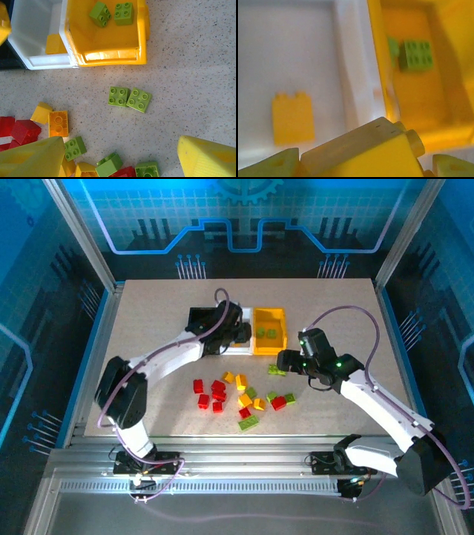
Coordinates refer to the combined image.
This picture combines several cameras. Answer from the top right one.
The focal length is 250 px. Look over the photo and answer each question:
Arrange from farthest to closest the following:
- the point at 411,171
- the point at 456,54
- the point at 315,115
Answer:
1. the point at 456,54
2. the point at 315,115
3. the point at 411,171

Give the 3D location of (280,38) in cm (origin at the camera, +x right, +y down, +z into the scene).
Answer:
(-7.5, -5.0, 24.7)

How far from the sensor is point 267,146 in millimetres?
224

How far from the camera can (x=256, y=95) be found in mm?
230

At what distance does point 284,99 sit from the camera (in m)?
0.205

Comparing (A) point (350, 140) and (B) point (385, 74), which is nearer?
(A) point (350, 140)

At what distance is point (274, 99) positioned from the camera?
8.04 inches

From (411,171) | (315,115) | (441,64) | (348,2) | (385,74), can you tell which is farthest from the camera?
(441,64)

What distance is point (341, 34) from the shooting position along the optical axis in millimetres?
237

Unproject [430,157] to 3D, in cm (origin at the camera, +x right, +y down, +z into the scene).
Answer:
(8.0, 7.4, 26.7)

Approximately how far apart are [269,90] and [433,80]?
17.9cm

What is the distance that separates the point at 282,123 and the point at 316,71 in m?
0.069

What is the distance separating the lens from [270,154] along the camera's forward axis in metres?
0.223

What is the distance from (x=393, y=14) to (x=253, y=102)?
0.181 m

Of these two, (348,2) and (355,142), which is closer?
(355,142)

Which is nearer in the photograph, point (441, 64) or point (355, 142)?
point (355, 142)

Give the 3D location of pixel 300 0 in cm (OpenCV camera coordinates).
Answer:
(-5.7, -8.9, 25.0)

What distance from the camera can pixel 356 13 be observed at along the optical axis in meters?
0.195

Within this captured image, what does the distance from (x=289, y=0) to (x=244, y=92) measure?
100mm

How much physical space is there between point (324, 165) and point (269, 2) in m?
0.210

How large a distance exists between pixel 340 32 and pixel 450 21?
12.2 cm

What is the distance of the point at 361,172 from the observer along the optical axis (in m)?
0.081

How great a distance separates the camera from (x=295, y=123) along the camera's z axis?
20.3cm
